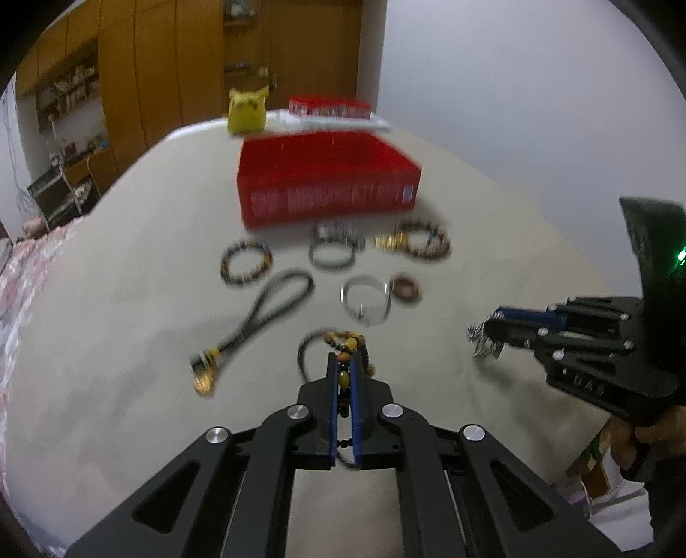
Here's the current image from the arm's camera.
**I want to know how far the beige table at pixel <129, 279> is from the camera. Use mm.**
About 246 millimetres

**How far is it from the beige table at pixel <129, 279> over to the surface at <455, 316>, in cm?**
About 37.4 centimetres

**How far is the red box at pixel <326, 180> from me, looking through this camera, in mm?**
About 298 millimetres

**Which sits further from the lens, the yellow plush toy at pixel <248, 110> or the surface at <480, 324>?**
The yellow plush toy at pixel <248, 110>

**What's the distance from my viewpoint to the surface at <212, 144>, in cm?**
About 62.0 centimetres

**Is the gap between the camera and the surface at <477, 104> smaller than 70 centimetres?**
No

